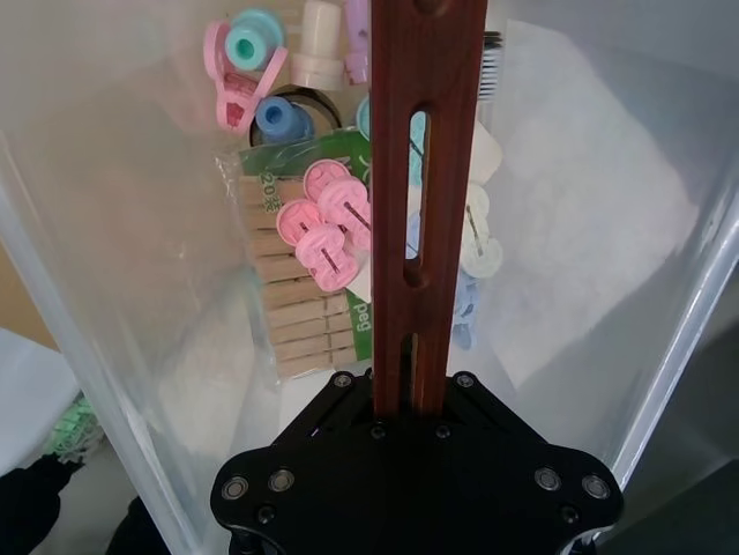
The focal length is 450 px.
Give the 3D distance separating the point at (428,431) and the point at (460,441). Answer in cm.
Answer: 0.8 cm.
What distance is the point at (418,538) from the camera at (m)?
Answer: 0.097 m.
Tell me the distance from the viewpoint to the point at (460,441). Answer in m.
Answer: 0.119 m.
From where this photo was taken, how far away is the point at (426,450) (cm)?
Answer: 11.7 cm.
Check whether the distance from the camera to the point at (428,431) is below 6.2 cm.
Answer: No.
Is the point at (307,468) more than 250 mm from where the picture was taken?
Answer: No.
